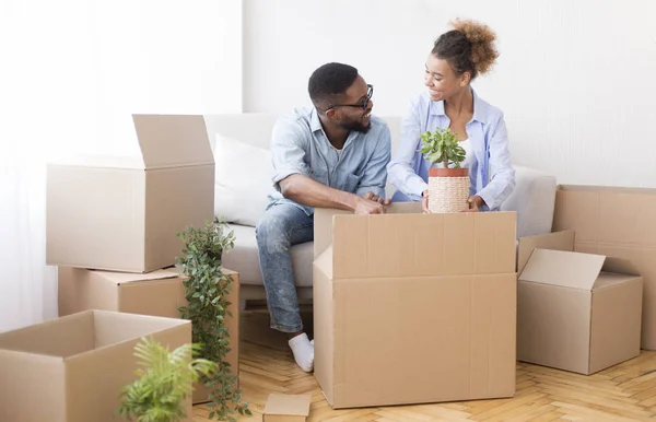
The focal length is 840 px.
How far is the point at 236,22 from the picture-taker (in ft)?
11.1

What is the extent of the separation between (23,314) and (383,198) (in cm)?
112

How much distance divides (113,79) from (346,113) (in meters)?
0.82

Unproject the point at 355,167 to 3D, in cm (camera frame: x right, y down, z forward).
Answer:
(9, -14, 267)

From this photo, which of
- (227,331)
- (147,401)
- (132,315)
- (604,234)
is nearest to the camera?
(147,401)

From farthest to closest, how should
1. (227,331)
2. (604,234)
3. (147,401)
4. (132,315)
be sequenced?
(604,234), (227,331), (132,315), (147,401)

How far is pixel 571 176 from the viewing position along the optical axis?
3189 millimetres

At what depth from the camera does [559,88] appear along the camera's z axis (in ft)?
10.4

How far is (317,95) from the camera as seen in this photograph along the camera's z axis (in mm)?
2568

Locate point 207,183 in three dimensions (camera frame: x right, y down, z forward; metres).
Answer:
(-0.34, -0.08, 2.37)

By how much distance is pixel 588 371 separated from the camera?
242cm

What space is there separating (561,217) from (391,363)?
996 millimetres

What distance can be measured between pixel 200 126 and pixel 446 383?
3.21 ft

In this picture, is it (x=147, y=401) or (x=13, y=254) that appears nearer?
(x=147, y=401)

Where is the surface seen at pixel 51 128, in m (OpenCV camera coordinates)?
(-0.83, -0.25, 2.53)

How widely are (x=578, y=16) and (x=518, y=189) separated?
808 mm

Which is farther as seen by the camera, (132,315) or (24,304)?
(24,304)

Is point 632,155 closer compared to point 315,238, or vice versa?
point 315,238

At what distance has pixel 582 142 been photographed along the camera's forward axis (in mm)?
3152

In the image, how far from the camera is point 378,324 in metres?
2.09

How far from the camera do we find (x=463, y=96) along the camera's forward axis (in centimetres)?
263

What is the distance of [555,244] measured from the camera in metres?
2.68

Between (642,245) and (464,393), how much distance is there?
0.91m
